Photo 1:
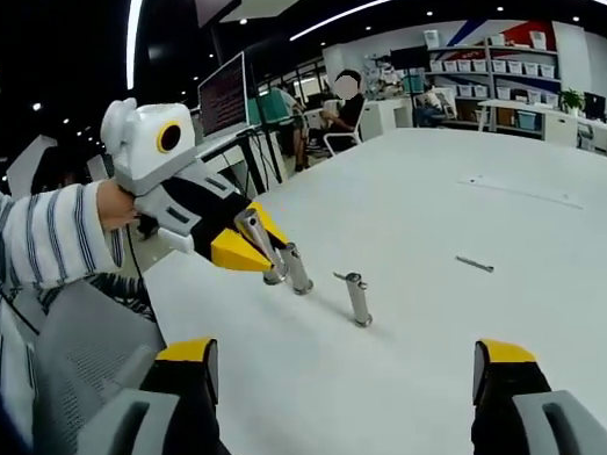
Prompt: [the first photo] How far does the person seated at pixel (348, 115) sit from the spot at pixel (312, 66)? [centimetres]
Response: 446.3

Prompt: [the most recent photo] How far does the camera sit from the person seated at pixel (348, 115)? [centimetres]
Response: 211.1

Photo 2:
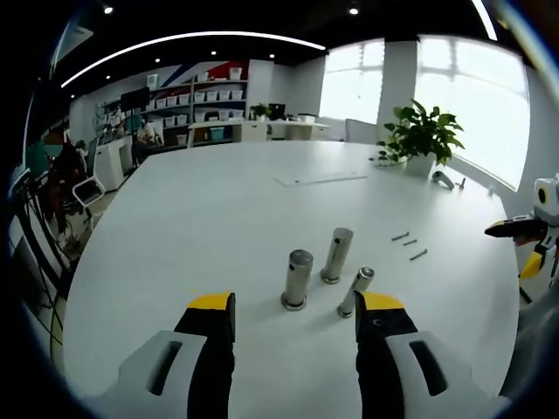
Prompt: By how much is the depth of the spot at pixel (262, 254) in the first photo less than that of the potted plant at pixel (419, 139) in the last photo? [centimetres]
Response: 44.5

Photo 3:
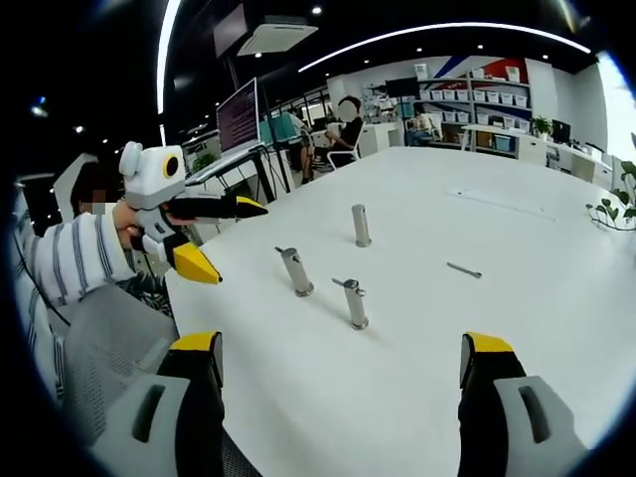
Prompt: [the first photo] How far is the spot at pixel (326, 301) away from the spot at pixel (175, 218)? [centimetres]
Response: 18.0

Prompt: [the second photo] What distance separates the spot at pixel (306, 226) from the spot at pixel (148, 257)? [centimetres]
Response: 24.0

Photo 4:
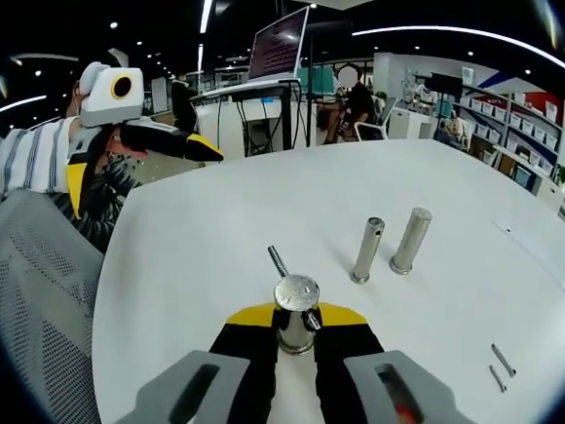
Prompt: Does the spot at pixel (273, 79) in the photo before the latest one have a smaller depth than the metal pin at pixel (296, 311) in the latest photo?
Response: no

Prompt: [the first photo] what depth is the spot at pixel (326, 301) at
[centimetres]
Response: 26.7

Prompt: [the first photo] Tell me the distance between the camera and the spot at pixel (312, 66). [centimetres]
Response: 533.9

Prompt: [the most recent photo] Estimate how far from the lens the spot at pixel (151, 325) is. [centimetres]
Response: 12.7

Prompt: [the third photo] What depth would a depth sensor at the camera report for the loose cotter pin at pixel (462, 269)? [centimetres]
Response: 23.4

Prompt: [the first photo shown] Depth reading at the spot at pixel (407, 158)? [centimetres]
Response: 61.7

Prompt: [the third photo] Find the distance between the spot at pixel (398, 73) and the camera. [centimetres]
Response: 394.7

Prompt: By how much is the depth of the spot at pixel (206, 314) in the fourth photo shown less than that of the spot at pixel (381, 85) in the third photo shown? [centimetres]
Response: 422.5

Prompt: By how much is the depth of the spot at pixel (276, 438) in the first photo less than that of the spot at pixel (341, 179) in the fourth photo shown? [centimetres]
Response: 19.6

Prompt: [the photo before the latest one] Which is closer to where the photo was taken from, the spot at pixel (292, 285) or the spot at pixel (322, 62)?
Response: spot at pixel (292, 285)

